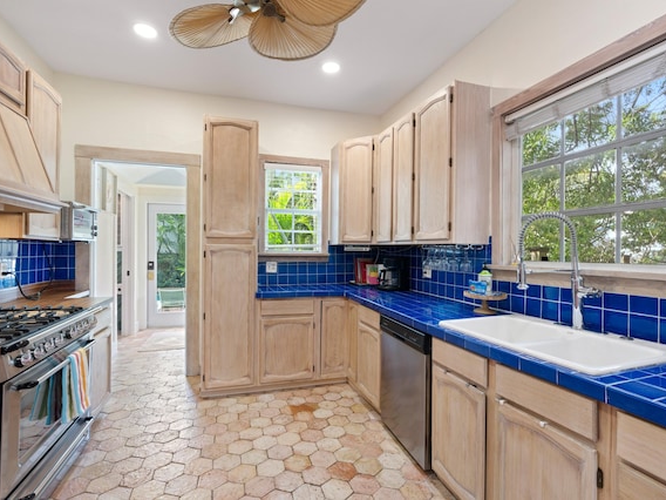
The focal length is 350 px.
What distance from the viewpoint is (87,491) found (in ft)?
6.07

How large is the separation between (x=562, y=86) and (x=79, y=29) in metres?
3.09

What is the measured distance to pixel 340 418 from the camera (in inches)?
104

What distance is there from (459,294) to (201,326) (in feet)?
7.95

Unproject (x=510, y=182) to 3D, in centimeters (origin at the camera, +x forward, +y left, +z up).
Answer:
(228, -116, 44)

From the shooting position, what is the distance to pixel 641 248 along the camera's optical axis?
163 cm

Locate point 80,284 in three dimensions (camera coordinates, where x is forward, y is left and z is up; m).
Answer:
(3.06, 2.19, -0.30)

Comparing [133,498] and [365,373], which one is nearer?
[133,498]

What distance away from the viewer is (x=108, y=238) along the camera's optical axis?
3.71 m

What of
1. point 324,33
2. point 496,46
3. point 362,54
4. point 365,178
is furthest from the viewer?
point 365,178

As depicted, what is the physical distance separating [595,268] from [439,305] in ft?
3.18

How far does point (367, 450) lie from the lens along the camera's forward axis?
224 cm

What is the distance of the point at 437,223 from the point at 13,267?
305 cm

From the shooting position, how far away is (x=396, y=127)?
2.85 meters

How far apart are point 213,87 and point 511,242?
9.38 feet

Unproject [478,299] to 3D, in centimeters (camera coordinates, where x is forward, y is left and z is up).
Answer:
(234, -98, -33)

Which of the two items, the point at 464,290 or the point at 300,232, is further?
the point at 300,232

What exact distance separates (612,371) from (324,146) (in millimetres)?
3186

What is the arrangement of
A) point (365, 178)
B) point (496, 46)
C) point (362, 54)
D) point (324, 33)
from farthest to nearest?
point (365, 178)
point (362, 54)
point (496, 46)
point (324, 33)

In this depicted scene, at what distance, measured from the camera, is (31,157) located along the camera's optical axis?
2.05 m

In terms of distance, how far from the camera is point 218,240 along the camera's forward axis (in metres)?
2.96

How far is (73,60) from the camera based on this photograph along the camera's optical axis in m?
2.83

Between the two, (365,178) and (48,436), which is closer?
(48,436)
